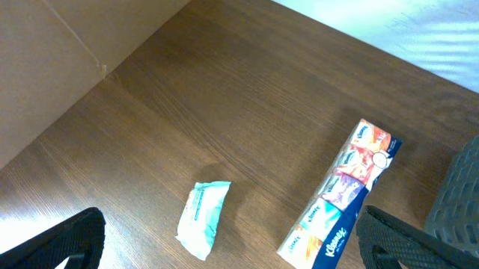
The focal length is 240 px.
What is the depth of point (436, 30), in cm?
44.9
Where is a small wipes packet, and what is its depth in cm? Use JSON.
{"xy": [200, 216], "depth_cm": 38.7}
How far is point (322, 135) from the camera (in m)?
0.474
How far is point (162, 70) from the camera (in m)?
0.568
